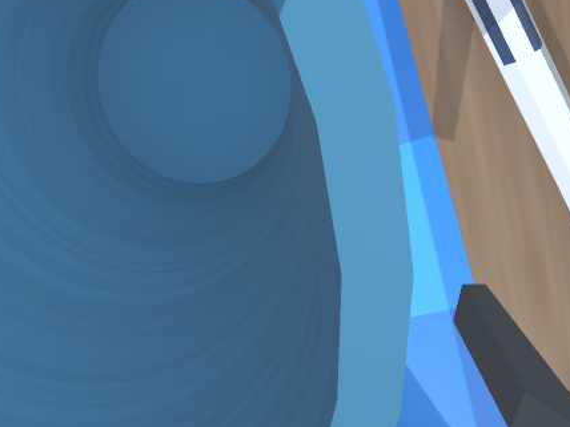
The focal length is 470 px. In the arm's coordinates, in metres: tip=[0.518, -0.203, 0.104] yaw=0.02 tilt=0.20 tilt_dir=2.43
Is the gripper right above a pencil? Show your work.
Pencil: pixel (550, 116)
Spot straight below the gripper: (247, 241)
Gap right in the picture ≈ 0.073 m
Gap up in the picture ≈ 0.041 m
Picture right, in the arm's axes = (cos(yaw), sin(yaw)) = (cos(0.02), sin(0.02)) = (1.000, 0.020)
Picture up, in the arm's axes = (-sin(yaw), cos(yaw)) = (-0.020, 1.000)
Move = gap right × picture right + gap up × picture up = 0.073 × (1.000, 0.020) + 0.041 × (-0.020, 1.000) = (0.072, 0.042) m
New position = tip + move = (0.518, -0.203) + (0.072, 0.042) = (0.590, -0.161) m
Length of the move = √(0.072² + 0.042²) = 0.083 m
Lined up (within 0.02 m)? 0.083 ≥ 0.02, so no
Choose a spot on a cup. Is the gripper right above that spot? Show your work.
Cup: pixel (109, 202)
Spot straight below the gripper: (247, 241)
Gap right in the picture ≈ -0.029 m
Gap up in the picture ≈ 0.020 m
Picture right, in the arm's axes = (cos(yaw), sin(yaw)) = (cos(0.02), sin(0.02)) = (1.000, 0.020)
Picture up, in the arm's axes = (-sin(yaw), cos(yaw)) = (-0.020, 1.000)
Move = gap right × picture right + gap up × picture up = -0.029 × (1.000, 0.020) + 0.020 × (-0.020, 1.000) = (-0.029, 0.019) m
New position = tip + move = (0.518, -0.203) + (-0.029, 0.019) = (0.489, -0.184) m
Length of the move = √((-0.029)² + 0.019²) = 0.035 m
Lined up (within 0.02 m)? 0.035 ≥ 0.02, so no
